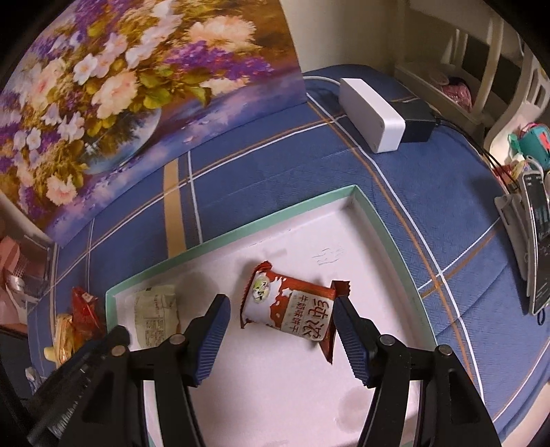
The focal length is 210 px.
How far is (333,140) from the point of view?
0.227 metres

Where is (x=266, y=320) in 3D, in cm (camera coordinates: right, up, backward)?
(-0.9, -5.7, -14.5)

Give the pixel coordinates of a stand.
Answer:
[515,235]

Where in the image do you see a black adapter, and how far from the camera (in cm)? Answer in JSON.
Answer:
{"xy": [414, 120], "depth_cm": 17.4}

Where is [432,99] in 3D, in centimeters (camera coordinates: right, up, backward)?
(28.7, 26.5, -24.3)

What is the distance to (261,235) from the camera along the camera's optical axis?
18.8cm

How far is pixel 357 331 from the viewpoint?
77 millimetres

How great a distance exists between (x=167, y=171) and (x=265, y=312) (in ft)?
0.825

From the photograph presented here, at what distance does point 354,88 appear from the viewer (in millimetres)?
194

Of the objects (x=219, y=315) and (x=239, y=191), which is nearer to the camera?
(x=219, y=315)

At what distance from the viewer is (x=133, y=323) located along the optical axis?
19.1 centimetres

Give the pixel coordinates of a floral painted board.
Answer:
[120,93]

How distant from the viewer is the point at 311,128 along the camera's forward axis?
24.2cm

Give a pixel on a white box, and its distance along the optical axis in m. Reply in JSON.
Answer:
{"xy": [373, 113], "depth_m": 0.179}

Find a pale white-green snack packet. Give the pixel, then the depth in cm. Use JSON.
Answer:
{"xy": [156, 315], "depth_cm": 16.9}

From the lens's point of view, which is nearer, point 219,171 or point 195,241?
point 195,241

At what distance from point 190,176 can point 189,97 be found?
0.111m

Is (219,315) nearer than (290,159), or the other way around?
(219,315)

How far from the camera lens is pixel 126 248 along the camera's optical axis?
9.30 inches

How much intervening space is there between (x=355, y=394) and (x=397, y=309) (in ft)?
0.260

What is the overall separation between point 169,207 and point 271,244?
0.149m

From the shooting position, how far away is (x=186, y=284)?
19.5 cm
